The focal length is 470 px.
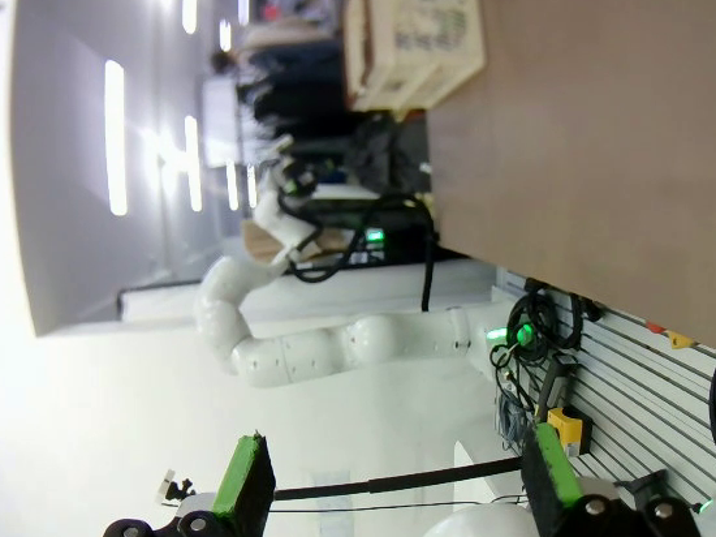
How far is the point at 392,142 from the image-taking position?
162.3 cm

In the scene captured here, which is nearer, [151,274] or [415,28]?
[415,28]

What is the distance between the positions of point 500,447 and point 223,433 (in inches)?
49.00

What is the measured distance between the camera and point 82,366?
1873 mm

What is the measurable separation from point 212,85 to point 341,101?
1.653m

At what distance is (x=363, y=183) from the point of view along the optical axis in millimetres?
1713

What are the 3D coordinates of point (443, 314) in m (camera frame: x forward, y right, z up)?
(0.966, 0.176, -0.095)

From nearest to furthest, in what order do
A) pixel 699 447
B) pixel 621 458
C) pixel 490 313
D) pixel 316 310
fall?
pixel 699 447
pixel 621 458
pixel 490 313
pixel 316 310

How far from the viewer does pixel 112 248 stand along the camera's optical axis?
8.114 feet

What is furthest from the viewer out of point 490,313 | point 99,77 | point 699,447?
point 99,77

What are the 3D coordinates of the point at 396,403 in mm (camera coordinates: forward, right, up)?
(1868, 153, -547)

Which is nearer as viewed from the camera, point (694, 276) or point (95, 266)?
point (694, 276)

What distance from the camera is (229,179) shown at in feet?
9.838

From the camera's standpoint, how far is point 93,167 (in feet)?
7.542

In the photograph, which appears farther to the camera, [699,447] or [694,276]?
[699,447]

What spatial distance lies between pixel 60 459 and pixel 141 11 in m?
2.649

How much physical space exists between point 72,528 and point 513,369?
2.494 metres

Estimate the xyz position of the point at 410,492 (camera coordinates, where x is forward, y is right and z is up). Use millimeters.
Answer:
(1885, 220, -963)

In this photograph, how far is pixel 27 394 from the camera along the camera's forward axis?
6.234ft

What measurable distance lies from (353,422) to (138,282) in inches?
64.73

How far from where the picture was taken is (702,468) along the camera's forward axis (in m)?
0.427

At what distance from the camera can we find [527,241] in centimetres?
66.7

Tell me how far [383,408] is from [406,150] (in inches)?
40.01
